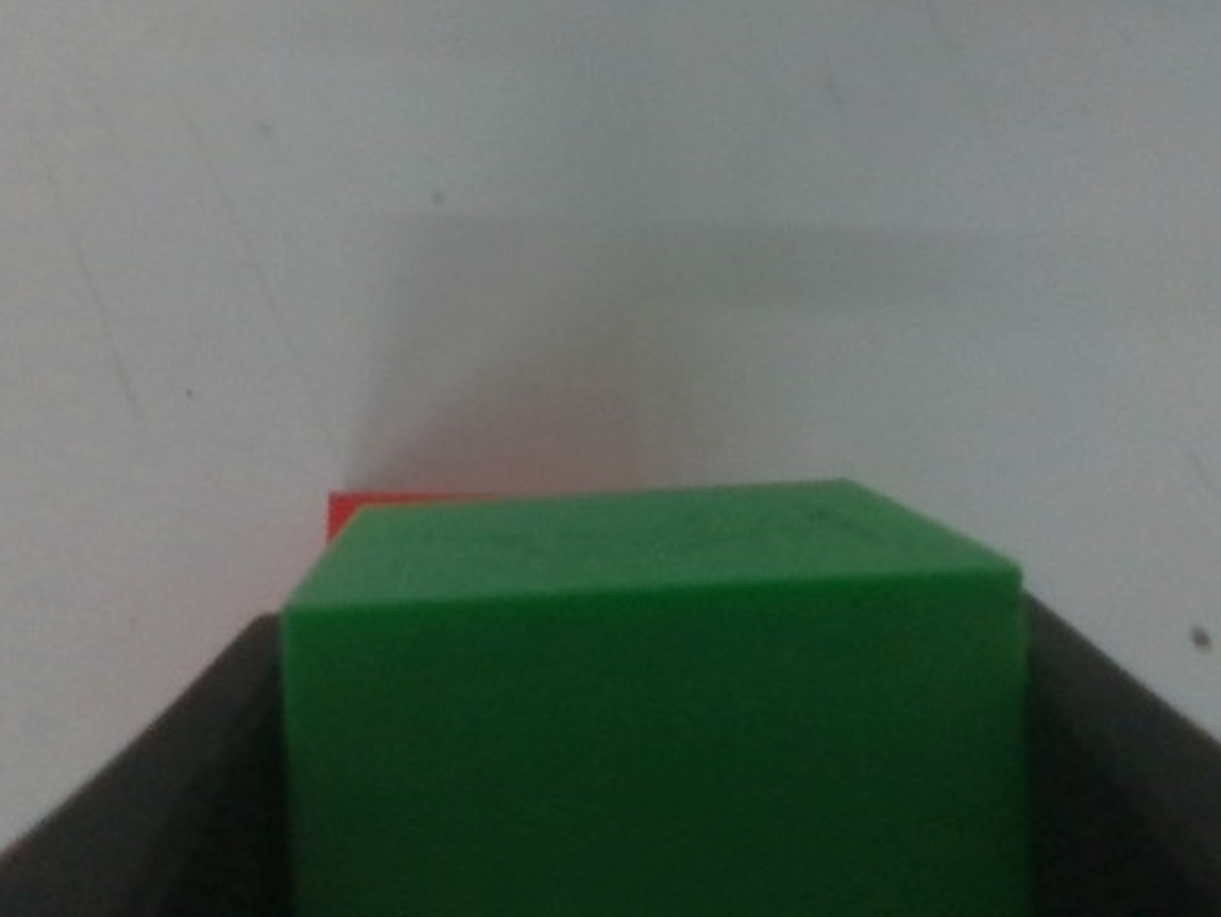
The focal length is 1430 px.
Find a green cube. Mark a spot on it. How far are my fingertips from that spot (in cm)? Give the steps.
Where the fingertips would meet: pixel (661, 699), depth ~ 11.9 cm
Green cube: pixel (653, 700), depth ~ 10.0 cm
Ahead = object depth - fingertip depth = 10.0 - 11.9 = -1.9 cm
Right of the fingertips ~ -0.1 cm
Down from the fingertips ~ -0.4 cm
Total distance = sqrt(ahead**2 + right**2 + down**2) = sqrt((-1.9)**2 + (-0.1)**2 + (-0.4)**2) = 1.9 cm
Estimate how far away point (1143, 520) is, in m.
0.243
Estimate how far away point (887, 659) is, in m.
0.105
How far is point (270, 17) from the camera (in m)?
0.236
